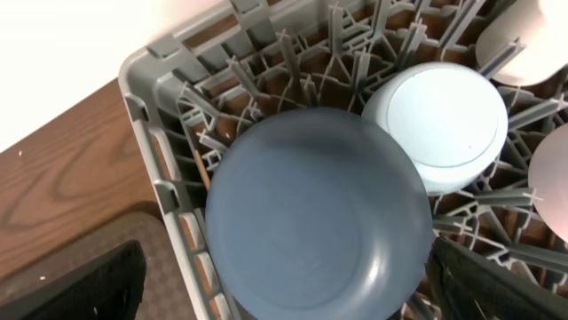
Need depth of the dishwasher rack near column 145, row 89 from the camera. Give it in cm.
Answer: ~30.9 centimetres
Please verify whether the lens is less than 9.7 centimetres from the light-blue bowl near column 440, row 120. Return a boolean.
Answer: false
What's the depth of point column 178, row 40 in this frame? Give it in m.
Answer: ~0.287 metres
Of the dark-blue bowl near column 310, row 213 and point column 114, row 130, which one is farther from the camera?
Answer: point column 114, row 130
